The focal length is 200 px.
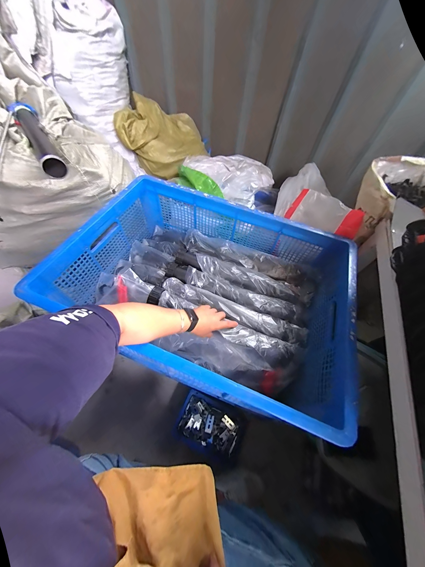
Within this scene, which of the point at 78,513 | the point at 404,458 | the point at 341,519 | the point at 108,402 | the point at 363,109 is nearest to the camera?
the point at 78,513

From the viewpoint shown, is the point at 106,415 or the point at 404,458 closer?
the point at 404,458

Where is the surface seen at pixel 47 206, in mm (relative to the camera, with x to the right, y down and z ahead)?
(-501, -233, 600)

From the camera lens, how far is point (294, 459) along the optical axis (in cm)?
73.8

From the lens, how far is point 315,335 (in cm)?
62.9

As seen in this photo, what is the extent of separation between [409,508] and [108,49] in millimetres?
1682

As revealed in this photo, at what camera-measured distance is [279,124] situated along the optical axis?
105.6 cm

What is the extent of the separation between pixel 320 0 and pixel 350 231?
86.0 cm

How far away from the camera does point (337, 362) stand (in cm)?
47.4

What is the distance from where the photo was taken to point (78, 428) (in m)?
0.697

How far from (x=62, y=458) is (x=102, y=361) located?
0.106 metres

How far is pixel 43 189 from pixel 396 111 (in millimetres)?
1369

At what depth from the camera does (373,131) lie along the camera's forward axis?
0.915 metres

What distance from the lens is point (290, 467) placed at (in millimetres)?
679

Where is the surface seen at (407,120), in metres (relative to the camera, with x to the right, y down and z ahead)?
(0.827, -0.688, 0.837)

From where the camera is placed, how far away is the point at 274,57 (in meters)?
0.863

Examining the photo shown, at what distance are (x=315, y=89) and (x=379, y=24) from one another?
9.40 inches

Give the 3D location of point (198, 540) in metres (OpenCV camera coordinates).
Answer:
(-0.022, 0.405, 0.312)

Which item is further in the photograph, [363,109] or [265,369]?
[363,109]

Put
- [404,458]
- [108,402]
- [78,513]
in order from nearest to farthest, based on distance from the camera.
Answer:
1. [78,513]
2. [404,458]
3. [108,402]

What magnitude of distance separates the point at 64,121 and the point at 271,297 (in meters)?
0.955

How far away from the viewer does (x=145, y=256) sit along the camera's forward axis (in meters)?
0.789

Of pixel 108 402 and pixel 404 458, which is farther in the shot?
pixel 108 402
